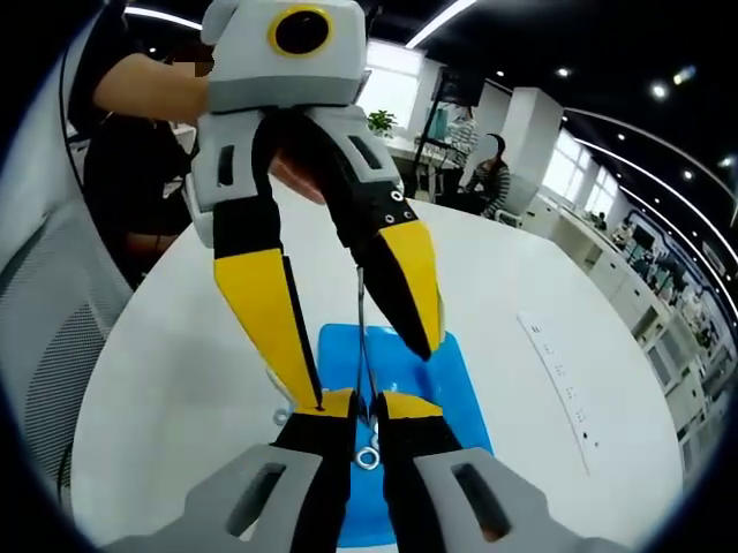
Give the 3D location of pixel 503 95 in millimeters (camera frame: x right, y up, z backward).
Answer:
(2479, 3476, -3047)

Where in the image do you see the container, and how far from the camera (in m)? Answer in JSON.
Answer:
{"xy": [415, 379], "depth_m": 0.227}

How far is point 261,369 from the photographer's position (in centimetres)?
20.0

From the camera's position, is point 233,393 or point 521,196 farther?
point 521,196

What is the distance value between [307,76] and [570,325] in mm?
559

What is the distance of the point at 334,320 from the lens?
0.884ft

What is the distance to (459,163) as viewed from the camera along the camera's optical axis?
196.3 cm

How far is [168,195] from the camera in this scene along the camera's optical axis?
0.600 metres

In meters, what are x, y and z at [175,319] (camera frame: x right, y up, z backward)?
(-0.218, -0.044, -0.207)

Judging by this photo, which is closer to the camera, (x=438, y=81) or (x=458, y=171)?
(x=438, y=81)

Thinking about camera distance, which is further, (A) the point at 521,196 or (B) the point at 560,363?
(A) the point at 521,196

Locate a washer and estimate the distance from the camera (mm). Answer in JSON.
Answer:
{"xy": [366, 460], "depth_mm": 155}

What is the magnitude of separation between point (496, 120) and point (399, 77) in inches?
75.91

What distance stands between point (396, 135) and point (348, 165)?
4257 millimetres

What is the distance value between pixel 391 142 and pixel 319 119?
2560 mm

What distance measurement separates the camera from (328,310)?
0.279m

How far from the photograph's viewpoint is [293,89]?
0.275 feet

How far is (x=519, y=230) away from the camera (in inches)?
30.57

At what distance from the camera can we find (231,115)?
8.0 centimetres
